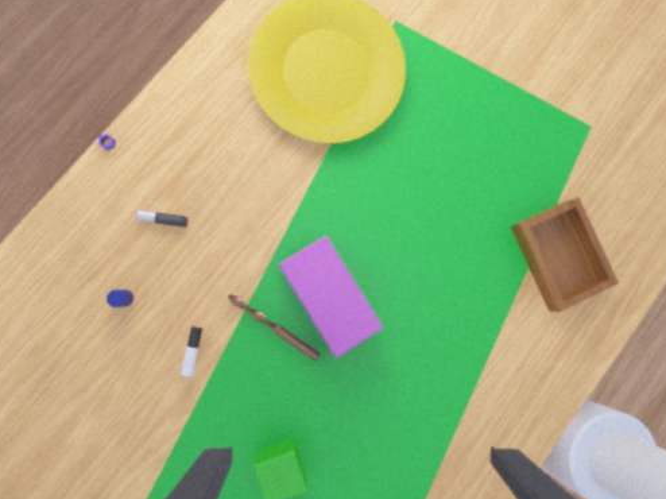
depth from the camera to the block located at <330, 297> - 41.3 centimeters.
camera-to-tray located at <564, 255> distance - 47.4 centimeters.
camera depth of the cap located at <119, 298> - 41.0 centimeters.
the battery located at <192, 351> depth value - 42.6 centimeters.
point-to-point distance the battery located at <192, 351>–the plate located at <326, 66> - 29.8 centimeters.
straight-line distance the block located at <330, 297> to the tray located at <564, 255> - 24.3 centimeters.
